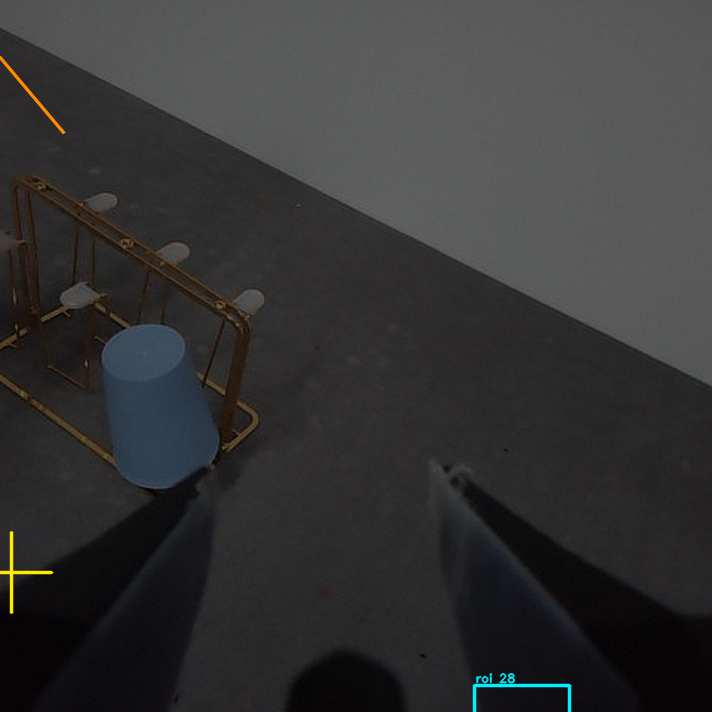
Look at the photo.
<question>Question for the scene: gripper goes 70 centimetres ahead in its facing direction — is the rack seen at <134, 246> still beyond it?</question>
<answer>no</answer>
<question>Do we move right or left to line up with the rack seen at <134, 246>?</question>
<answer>left</answer>
